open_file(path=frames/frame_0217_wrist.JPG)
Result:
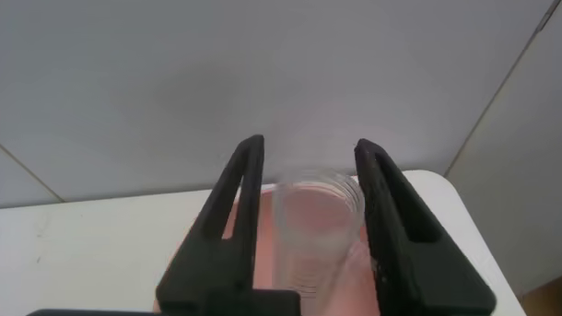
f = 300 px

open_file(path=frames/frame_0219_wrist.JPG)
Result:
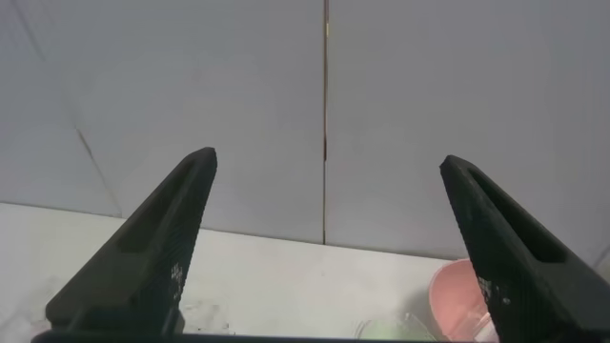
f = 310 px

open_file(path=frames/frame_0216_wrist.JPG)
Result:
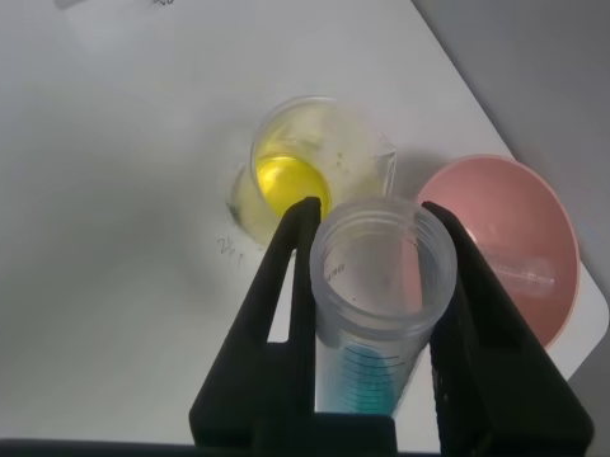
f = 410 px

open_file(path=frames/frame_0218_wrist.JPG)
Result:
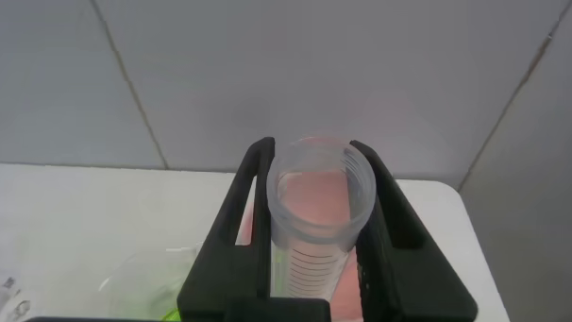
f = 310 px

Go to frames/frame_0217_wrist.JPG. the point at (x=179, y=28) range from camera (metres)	0.177
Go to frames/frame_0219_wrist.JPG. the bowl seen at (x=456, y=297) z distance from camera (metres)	0.407
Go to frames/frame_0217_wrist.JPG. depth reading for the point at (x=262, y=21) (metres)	0.179
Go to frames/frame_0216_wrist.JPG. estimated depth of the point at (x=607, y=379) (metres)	0.433
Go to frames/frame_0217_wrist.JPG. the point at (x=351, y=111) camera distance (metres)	0.242
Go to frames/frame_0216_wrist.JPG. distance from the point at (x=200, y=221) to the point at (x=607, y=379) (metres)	0.467
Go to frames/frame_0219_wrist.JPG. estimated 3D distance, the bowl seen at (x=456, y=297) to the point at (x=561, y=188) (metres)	0.196
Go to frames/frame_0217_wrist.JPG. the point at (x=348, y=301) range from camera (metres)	0.210
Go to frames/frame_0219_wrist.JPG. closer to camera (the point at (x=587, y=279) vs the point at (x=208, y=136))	point at (x=587, y=279)
